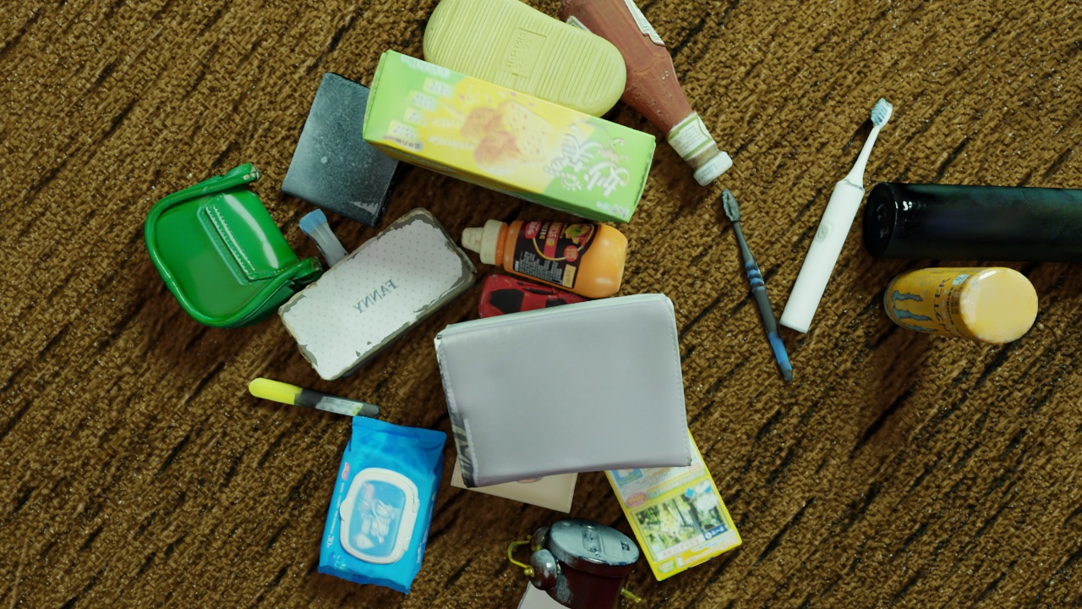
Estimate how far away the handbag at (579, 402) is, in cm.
66.5
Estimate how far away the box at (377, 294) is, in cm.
70.4
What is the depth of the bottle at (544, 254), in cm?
69.9
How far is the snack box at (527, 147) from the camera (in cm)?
63.3
